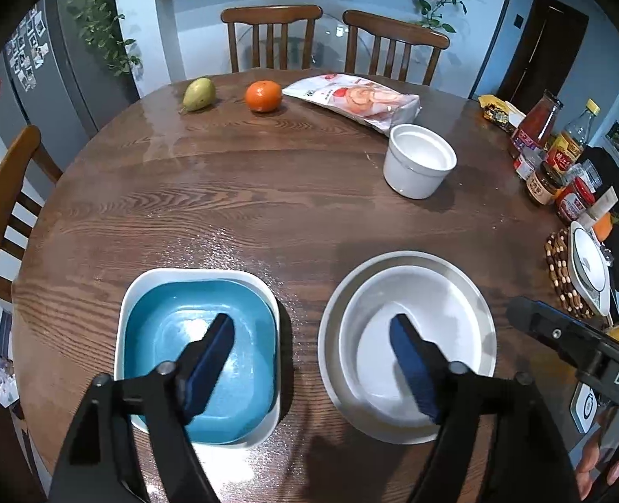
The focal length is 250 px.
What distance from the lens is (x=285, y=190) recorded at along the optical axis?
0.280 metres

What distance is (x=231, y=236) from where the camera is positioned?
24.7cm

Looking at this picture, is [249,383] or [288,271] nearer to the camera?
[249,383]

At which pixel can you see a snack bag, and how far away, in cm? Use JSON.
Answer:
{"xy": [355, 98], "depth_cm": 32.3}

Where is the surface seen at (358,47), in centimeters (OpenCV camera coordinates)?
(24.7, -107.0, 97.0)

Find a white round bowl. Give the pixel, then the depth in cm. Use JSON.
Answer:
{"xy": [436, 312], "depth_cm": 18.5}

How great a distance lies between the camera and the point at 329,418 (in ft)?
0.554

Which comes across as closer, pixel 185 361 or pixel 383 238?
pixel 185 361

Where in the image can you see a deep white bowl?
(420,161)

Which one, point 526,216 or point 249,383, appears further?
point 526,216

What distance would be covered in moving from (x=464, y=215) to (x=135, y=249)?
1.330 ft

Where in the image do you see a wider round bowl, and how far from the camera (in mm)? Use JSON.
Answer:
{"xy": [468, 285], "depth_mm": 170}

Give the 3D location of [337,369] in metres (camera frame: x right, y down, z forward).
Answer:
(0.017, 0.072, 0.141)

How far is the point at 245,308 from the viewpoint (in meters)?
0.192

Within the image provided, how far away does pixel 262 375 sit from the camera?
16.6cm

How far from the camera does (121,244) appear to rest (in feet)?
0.774

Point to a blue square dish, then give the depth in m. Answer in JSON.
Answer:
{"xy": [172, 324], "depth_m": 0.186}

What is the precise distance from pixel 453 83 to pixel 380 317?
160.5 centimetres

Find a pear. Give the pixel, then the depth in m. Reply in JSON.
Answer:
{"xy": [198, 94], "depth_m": 0.339}

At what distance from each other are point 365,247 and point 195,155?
26.2cm

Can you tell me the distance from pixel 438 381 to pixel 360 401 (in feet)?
0.279

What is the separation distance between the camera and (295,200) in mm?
273

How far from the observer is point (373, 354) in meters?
0.184
